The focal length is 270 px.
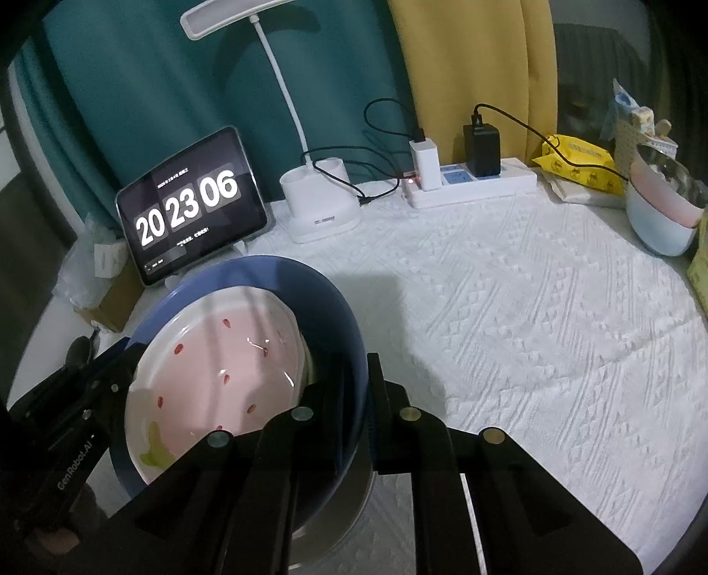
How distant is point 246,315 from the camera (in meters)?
0.162

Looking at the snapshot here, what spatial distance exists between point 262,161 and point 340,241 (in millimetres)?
196

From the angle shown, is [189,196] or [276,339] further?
[189,196]

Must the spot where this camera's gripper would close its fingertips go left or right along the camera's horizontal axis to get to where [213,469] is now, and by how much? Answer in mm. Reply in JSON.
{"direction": "left", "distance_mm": 39}

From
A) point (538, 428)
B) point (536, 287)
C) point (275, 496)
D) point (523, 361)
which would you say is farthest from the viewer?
point (536, 287)

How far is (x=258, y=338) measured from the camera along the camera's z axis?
16.7 centimetres

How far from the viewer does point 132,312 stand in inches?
14.03

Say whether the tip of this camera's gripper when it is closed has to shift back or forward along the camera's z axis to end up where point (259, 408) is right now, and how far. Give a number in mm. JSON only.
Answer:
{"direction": "forward", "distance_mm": 33}

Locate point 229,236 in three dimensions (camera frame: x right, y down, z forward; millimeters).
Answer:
(-178, -77, 369)

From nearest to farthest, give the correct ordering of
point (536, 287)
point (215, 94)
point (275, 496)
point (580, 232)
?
1. point (275, 496)
2. point (536, 287)
3. point (580, 232)
4. point (215, 94)

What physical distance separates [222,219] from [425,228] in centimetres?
28.3

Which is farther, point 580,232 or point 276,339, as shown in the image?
point 580,232

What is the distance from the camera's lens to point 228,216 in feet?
1.186

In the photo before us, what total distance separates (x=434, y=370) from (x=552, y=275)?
152mm

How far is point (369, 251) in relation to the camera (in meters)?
0.304

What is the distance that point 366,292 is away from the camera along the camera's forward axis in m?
0.264

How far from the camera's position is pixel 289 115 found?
314 millimetres

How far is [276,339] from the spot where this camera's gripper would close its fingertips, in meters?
0.057

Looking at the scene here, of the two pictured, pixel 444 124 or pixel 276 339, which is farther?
pixel 444 124

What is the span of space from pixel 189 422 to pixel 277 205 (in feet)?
1.230

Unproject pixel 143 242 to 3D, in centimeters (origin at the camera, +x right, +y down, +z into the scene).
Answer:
(-33.7, -7.5, 34.4)

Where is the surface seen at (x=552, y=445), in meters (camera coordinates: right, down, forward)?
(0.136, 0.106, 0.122)

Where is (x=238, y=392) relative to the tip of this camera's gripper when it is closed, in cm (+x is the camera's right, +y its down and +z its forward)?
(-7.9, 3.5, 3.8)

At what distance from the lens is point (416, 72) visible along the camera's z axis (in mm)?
255

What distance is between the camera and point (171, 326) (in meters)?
0.154

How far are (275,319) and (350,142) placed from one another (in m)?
0.309

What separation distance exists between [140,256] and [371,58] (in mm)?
464
